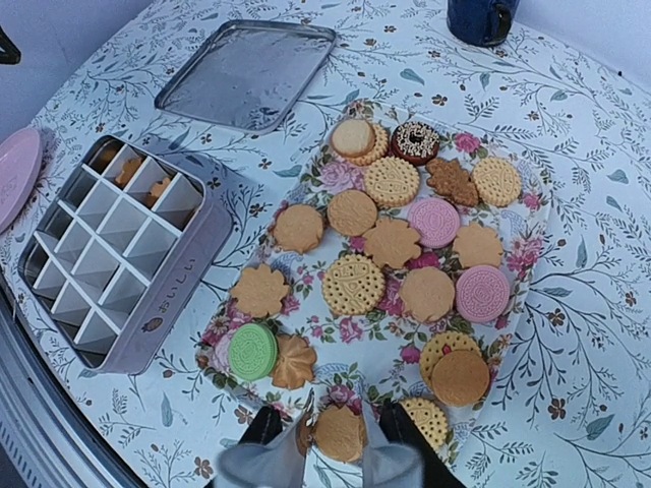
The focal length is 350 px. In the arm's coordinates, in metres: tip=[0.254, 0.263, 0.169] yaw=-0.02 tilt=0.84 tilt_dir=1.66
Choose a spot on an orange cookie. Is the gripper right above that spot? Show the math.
Orange cookie: at (339, 431)
Spot straight below the gripper: (357, 394)
Error right in the image ≈ -0.013 m
Error up in the image ≈ -0.027 m
Image right, in the arm's axes = (cos(yaw), sin(yaw)) = (cos(-0.02), sin(-0.02)) = (1.000, -0.020)
Image up, in the arm's axes = (-sin(yaw), cos(yaw)) = (0.020, 1.000)
Move = error right × image right + error up × image up = -0.013 × (1.000, -0.020) + (-0.027) × (0.020, 1.000) = (-0.014, -0.027) m
Target = tip + move = (0.254, 0.263) + (-0.014, -0.027) = (0.240, 0.236) m
Length of the move = √((-0.014)² + (-0.027)²) = 0.030 m
Lined up (within 0.02 m)? 0.030 ≥ 0.02, so no
